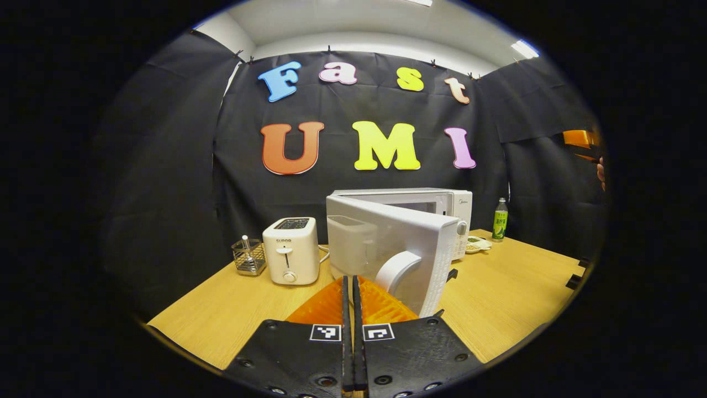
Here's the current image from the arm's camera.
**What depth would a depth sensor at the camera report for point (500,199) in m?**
0.506m.

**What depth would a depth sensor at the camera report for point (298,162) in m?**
0.729m.

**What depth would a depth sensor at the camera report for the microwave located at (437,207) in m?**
0.419m.

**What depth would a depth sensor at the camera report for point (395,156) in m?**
0.801m.

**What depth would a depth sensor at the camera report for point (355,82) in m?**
0.760m.

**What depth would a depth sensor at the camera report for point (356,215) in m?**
0.261m.

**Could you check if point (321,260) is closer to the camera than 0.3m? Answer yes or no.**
No.

